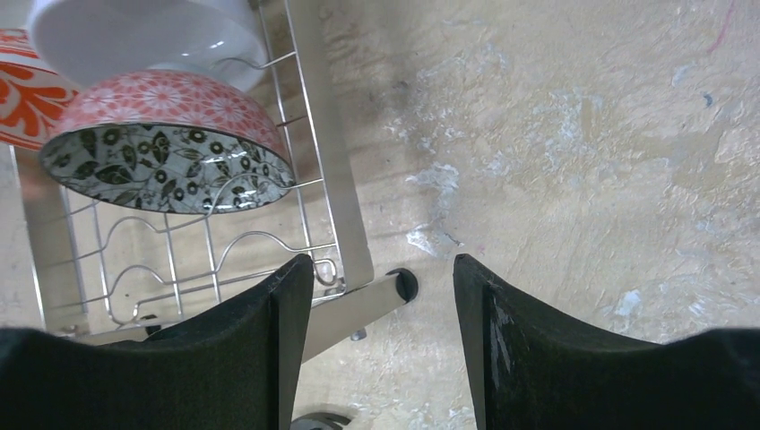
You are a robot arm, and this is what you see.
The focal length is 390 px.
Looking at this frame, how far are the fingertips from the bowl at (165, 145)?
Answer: 17.7cm
